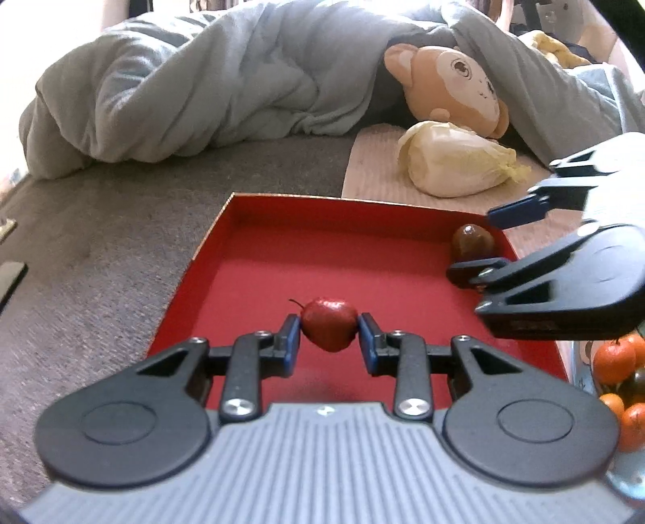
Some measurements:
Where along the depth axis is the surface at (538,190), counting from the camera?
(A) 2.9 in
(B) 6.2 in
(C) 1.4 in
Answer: (B)
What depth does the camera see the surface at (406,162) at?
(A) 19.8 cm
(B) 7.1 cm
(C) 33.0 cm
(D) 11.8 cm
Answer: (C)
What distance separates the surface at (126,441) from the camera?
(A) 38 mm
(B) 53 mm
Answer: (A)
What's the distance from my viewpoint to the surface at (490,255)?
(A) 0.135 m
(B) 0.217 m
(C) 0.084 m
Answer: (B)
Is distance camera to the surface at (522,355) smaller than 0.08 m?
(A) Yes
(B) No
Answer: (B)
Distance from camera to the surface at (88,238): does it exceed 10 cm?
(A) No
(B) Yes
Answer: (B)
